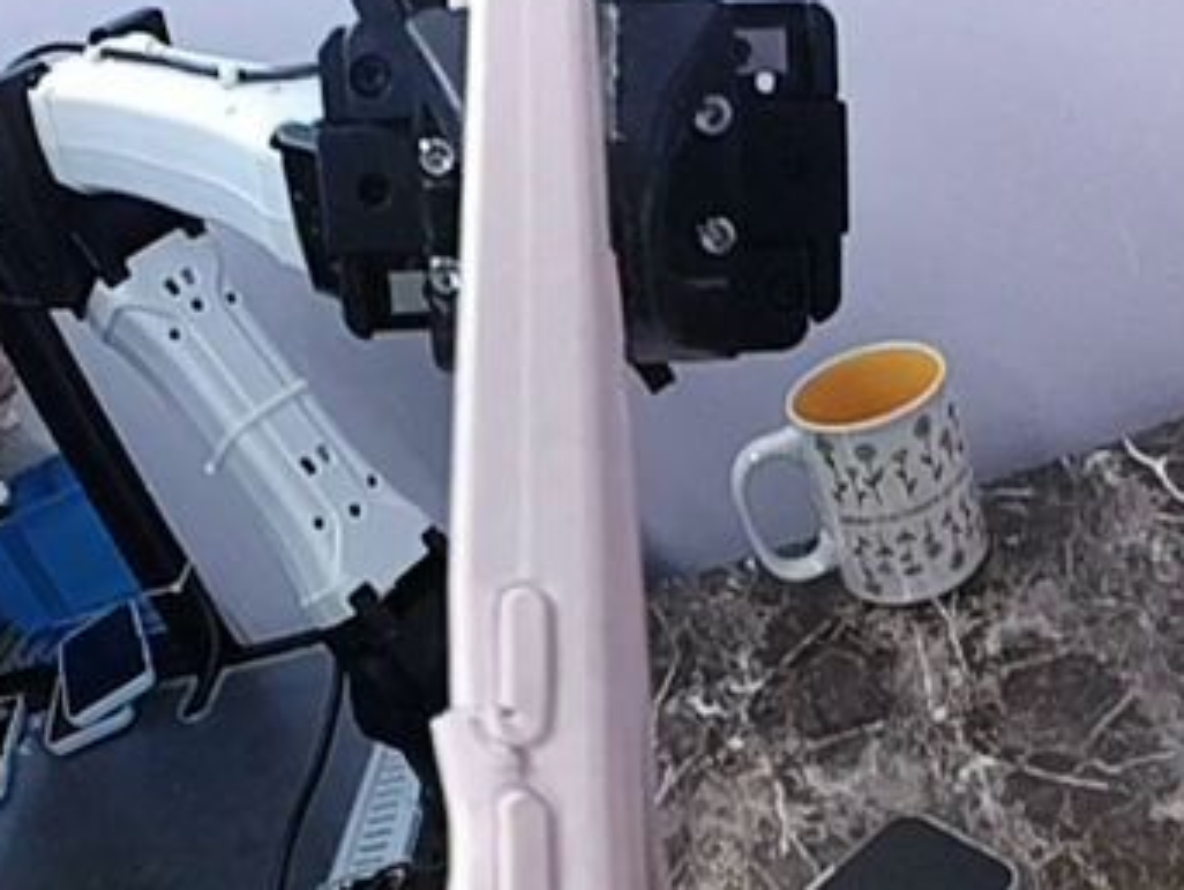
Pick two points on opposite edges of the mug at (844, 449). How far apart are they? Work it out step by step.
True size ≈ 13.3 cm
Edge pixels: (823, 365), (883, 603)
Size in pixels = √((883 − 823)² + (603 − 365)²) = 245 px
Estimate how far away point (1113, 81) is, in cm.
61.0
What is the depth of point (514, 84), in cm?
10.3
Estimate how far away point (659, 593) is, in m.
0.720
